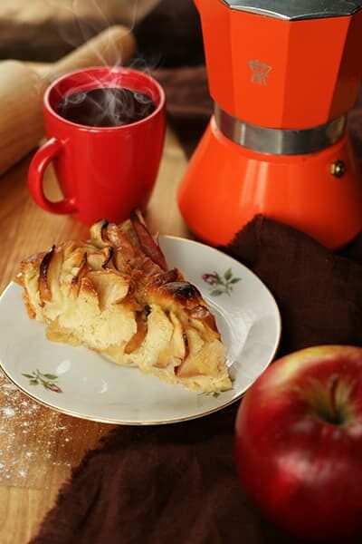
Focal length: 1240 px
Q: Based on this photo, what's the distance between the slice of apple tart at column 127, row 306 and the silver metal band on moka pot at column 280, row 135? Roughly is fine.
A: 155 mm
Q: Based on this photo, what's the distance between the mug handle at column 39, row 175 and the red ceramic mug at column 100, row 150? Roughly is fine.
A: 45 mm
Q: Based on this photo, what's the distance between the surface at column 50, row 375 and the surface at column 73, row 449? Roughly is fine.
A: 47 mm
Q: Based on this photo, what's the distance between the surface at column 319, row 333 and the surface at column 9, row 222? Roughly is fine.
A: 243 mm
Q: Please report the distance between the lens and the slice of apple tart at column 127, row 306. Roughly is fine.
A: 715 mm
